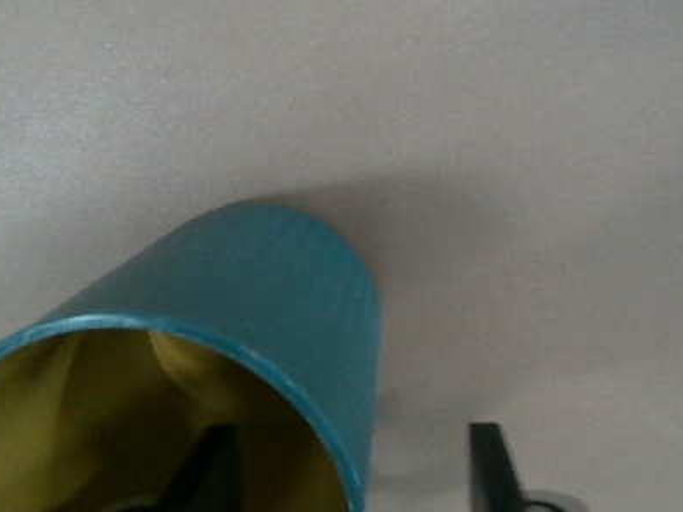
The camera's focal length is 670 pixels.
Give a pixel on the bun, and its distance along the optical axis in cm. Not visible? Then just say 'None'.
None
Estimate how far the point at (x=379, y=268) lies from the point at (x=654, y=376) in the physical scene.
9.3 centimetres
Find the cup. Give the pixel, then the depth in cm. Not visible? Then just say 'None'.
(x=272, y=294), 13.7 centimetres
